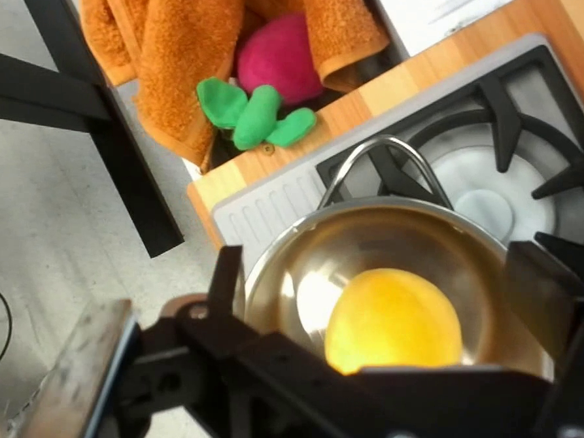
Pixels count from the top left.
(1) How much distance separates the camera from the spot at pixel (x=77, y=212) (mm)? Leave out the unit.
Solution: 1090
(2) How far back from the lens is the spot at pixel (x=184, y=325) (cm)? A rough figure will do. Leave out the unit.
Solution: 11
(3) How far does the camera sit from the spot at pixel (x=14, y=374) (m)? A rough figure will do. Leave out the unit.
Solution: 1.15
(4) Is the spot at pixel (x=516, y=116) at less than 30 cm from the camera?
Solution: yes
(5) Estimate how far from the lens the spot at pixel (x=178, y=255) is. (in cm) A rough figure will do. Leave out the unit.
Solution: 103
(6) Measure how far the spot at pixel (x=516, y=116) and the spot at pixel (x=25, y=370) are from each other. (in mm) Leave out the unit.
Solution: 1229
